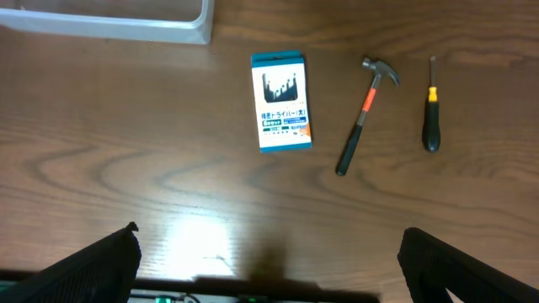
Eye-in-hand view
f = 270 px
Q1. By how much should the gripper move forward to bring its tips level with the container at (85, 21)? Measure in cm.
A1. about 29.4cm

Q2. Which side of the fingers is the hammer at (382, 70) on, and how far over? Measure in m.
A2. 0.175m right

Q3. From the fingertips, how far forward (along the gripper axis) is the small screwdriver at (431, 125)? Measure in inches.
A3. about 12.7in

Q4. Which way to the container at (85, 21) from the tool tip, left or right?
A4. left

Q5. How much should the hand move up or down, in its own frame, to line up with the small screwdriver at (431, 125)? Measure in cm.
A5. 6.7cm down

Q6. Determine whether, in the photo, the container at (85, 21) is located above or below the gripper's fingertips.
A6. above

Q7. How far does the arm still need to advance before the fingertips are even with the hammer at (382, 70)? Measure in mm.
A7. about 361mm

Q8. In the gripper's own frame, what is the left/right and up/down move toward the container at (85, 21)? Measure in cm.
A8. 22.4cm left, then 7.7cm up

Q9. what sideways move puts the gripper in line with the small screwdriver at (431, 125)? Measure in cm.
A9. 24.9cm right

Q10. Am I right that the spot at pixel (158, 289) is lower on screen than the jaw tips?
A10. yes

